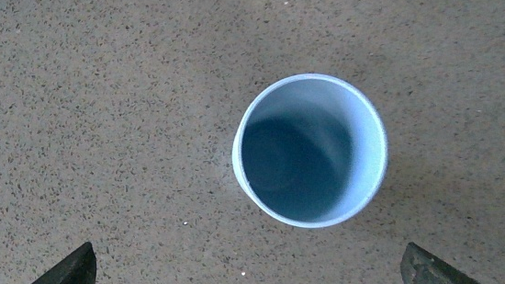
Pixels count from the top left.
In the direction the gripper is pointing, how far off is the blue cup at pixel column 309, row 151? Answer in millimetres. 167 millimetres in the pointing direction.
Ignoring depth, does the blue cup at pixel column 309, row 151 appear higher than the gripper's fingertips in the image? Yes.
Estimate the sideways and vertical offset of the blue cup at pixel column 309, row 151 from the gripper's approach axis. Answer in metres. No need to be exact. You'd move 0.06 metres to the right and 0.05 metres down.
